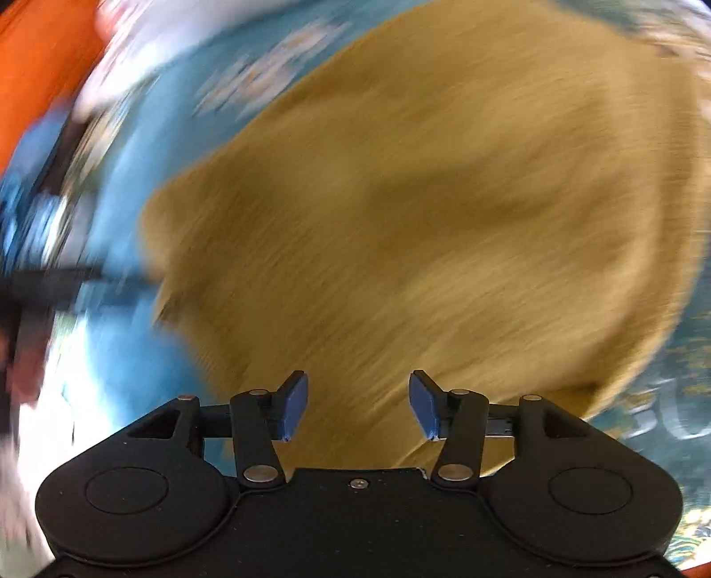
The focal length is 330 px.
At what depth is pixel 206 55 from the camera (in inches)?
14.79

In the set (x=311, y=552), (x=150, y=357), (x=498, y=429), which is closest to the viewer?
(x=311, y=552)

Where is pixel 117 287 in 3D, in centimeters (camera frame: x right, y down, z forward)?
(-31.0, -1.4, 33.7)

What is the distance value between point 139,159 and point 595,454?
55.4 centimetres

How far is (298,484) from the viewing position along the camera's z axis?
2.14 inches

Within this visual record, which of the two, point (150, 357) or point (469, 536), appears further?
point (150, 357)

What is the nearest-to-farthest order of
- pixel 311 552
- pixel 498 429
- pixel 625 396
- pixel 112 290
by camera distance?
1. pixel 311 552
2. pixel 498 429
3. pixel 625 396
4. pixel 112 290

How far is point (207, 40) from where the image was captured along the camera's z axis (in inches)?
14.81

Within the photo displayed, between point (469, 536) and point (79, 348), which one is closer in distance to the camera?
point (469, 536)

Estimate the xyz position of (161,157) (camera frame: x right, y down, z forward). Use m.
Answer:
(-0.267, -0.189, 0.354)

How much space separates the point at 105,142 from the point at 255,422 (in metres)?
0.71

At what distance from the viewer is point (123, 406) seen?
0.999ft

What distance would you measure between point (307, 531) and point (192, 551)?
0.02m

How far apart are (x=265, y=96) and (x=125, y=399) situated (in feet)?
1.24

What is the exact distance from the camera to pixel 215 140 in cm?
31.4

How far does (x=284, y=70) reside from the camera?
0.976ft

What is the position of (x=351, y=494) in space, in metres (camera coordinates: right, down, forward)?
(-0.002, 0.035, 0.052)

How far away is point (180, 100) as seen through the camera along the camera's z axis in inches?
14.59

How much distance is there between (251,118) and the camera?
0.30 meters

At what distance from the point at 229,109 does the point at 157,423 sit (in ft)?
1.20

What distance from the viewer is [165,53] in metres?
0.39

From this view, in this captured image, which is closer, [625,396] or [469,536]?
[469,536]

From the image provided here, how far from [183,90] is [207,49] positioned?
91 millimetres
